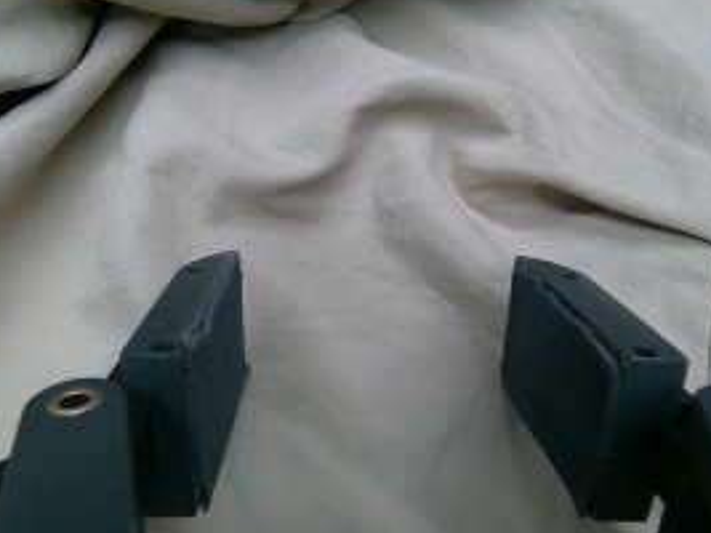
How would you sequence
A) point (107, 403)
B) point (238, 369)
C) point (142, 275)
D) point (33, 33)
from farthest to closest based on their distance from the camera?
point (33, 33) → point (142, 275) → point (238, 369) → point (107, 403)

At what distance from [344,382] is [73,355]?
0.176ft

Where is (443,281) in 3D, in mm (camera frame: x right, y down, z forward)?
(17, 3, 113)

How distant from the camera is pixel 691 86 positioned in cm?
13.8

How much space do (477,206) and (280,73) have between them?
0.070 metres

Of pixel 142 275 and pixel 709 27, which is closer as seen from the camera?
pixel 142 275

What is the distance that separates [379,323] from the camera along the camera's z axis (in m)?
0.111

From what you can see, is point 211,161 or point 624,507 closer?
point 624,507

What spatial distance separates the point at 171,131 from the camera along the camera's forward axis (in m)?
0.139

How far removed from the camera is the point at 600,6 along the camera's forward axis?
0.160 metres

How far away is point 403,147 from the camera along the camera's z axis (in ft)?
0.438

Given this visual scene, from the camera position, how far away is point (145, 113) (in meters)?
0.148

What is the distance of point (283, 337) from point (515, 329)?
43 mm

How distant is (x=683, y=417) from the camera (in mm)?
70

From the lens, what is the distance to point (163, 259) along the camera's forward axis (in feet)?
0.392

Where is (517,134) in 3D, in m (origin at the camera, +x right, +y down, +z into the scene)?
(0.036, -0.029, 0.131)

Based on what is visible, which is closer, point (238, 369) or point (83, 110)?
point (238, 369)

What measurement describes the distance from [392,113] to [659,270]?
6.7 centimetres

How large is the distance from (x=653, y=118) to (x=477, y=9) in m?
0.061

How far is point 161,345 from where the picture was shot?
72 mm

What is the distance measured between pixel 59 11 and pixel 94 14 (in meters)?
0.012

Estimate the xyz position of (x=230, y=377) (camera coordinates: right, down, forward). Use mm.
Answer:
(-19, 17, 88)

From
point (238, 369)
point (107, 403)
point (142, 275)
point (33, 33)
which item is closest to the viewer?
point (107, 403)
